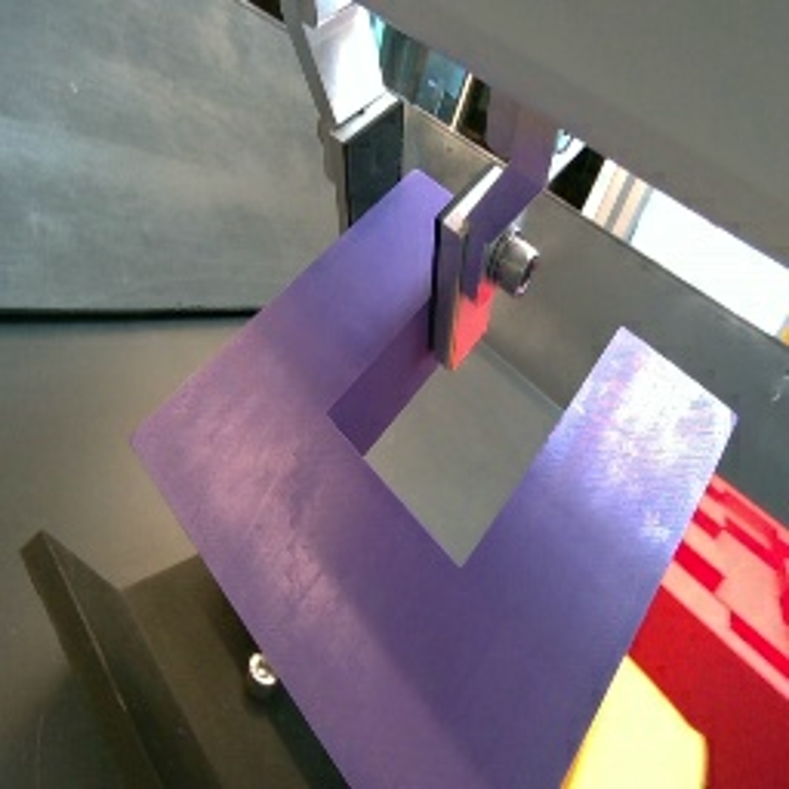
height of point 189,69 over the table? 10.1 centimeters
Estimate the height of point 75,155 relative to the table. 5.5 centimeters
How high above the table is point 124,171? 5.3 centimeters
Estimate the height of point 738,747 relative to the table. 2.6 centimeters
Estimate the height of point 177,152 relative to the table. 6.5 centimeters
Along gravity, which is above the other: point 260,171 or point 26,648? point 260,171
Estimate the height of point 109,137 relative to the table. 6.4 centimeters
